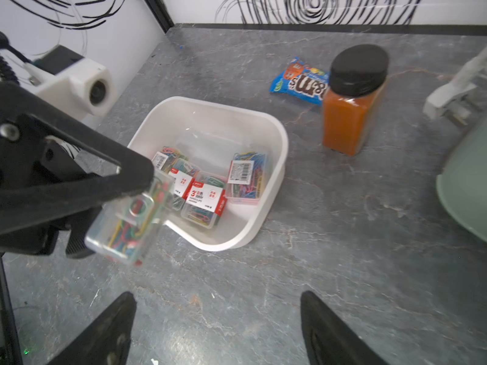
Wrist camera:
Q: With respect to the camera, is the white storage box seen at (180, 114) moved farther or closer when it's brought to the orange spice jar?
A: closer
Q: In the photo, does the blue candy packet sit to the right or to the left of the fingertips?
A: right
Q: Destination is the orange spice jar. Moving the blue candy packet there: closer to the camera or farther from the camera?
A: closer
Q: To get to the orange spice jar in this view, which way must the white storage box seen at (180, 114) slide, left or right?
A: right
